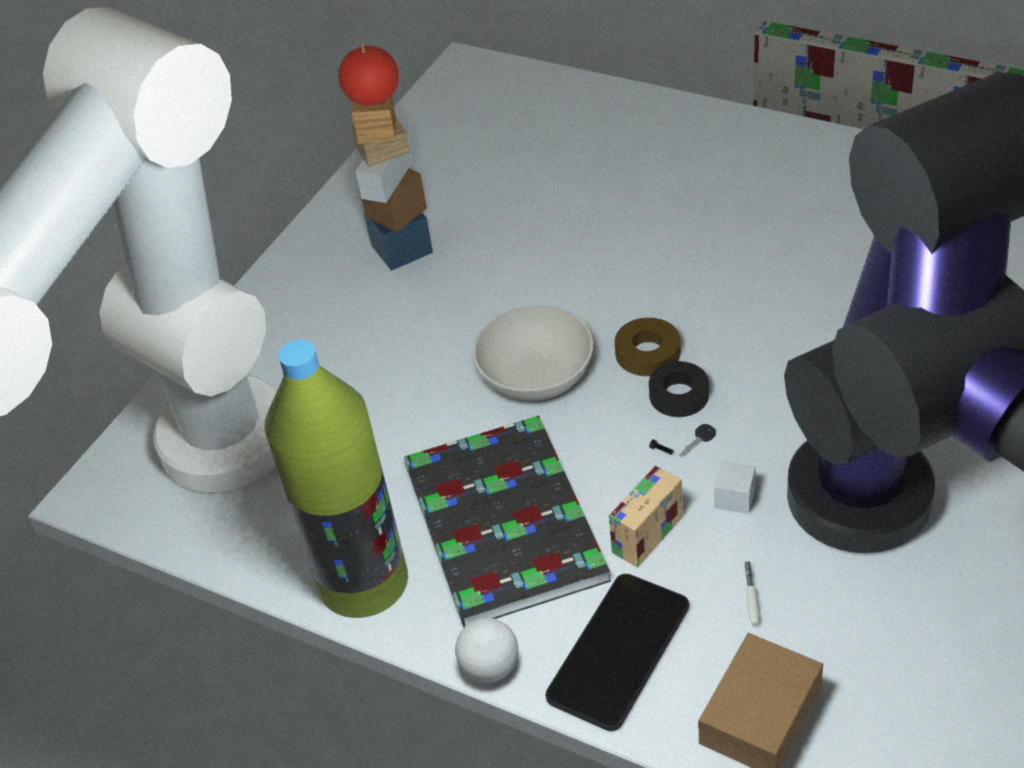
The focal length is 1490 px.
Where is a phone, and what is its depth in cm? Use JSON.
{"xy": [617, 652], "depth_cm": 133.2}
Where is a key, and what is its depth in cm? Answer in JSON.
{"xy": [700, 436], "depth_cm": 150.4}
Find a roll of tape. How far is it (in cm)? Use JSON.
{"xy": [679, 401], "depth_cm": 151.9}
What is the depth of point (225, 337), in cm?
140.9
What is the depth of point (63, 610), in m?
2.578
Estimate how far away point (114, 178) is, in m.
1.234
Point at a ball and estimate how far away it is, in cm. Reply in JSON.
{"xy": [486, 650], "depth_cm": 129.6}
